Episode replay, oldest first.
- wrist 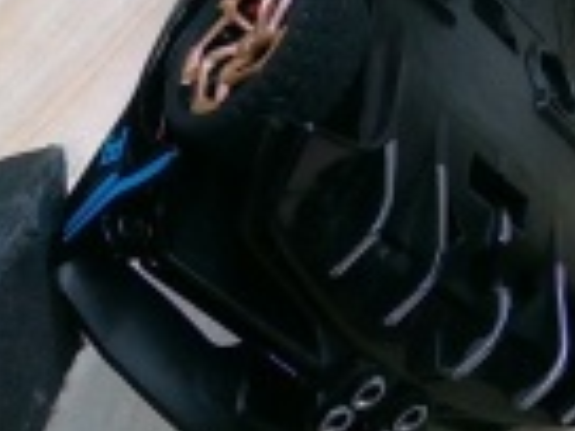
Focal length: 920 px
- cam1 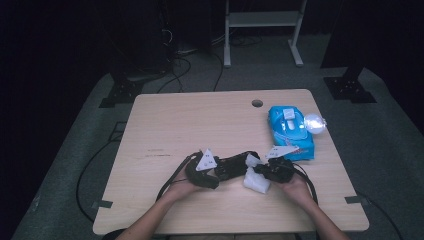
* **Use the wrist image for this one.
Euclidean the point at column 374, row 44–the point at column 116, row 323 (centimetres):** 3
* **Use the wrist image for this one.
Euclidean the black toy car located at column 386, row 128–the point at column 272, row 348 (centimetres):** 2
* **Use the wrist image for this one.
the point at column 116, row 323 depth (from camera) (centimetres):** 8
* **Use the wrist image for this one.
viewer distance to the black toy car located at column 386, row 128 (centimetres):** 8
